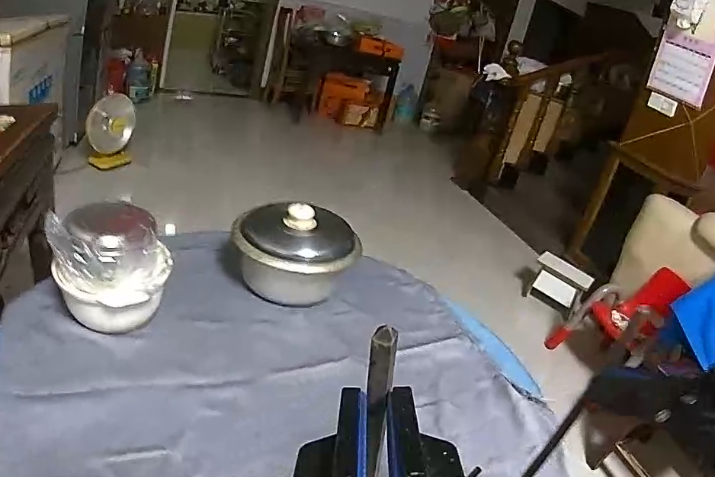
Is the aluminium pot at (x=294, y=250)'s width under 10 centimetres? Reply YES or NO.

NO

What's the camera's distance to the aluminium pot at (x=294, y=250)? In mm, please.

The aluminium pot at (x=294, y=250) sits 723 millimetres from the camera.

